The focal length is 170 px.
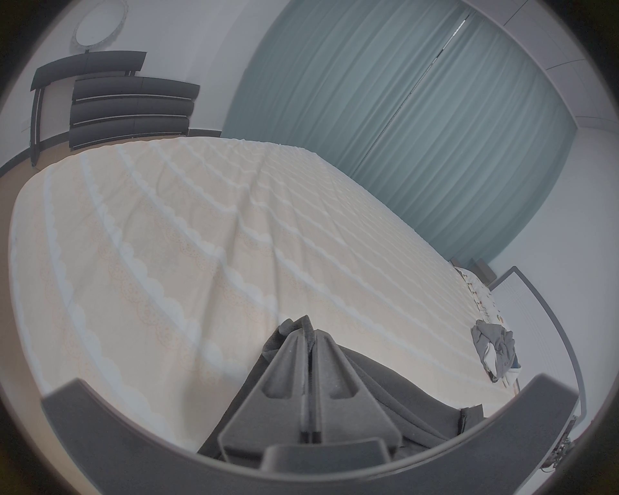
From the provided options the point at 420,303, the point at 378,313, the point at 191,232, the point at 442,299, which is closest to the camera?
the point at 191,232

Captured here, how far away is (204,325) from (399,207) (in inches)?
63.91

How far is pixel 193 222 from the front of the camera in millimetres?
196

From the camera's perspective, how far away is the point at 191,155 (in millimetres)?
295

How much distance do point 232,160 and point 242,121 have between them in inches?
71.60

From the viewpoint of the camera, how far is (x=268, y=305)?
0.569 feet

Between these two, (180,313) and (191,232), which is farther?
(191,232)

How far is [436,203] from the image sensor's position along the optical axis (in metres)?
1.25

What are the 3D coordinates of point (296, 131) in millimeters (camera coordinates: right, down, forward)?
(-114, -1132, 1424)

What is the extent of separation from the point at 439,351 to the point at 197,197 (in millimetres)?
559

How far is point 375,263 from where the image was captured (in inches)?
15.02

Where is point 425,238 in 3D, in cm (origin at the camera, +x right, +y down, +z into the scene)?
(113.8, -8.6, 142.7)

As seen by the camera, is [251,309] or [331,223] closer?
[251,309]

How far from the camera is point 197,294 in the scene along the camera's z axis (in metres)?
0.14

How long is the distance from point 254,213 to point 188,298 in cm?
17.6

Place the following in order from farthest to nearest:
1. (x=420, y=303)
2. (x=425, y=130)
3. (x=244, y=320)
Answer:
(x=425, y=130) → (x=420, y=303) → (x=244, y=320)

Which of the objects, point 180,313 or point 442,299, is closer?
point 180,313

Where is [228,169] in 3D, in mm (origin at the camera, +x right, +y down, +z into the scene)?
(-181, -178, 338)

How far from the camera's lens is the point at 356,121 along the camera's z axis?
3.920 feet

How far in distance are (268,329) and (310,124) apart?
5.641 feet

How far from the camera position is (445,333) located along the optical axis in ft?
1.11

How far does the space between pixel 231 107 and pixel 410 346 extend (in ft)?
8.12

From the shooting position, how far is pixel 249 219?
0.26 metres
